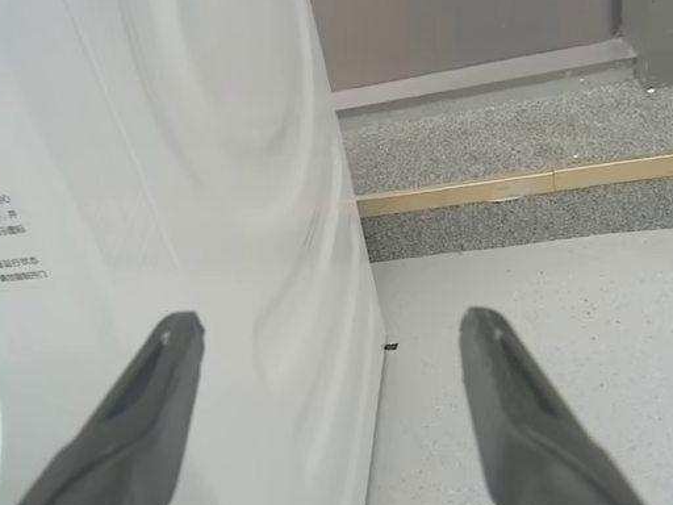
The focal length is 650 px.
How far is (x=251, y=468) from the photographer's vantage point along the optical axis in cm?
37.4

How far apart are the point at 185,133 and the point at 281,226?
14.6 centimetres

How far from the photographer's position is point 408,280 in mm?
942

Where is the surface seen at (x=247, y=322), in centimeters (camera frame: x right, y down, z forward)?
(-5.4, 4.2, 38.8)

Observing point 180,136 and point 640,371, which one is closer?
point 180,136

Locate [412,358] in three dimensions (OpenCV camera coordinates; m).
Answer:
(0.092, 0.132, 0.807)

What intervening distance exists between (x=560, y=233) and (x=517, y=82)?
31.3 cm

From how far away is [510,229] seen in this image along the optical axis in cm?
94.7

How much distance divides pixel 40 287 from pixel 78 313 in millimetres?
18

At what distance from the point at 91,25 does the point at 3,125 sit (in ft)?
0.198

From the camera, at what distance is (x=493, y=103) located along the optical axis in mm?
1095

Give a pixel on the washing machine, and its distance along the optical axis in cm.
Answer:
[126, 29], 28.2 cm

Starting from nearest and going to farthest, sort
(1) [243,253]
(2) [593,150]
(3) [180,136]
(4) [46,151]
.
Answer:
1. (4) [46,151]
2. (3) [180,136]
3. (1) [243,253]
4. (2) [593,150]

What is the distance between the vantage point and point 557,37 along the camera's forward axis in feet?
3.578

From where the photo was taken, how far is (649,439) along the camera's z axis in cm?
63.9

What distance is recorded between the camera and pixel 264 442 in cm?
39.8

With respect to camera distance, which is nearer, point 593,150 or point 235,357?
point 235,357

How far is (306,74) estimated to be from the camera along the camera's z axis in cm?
56.2
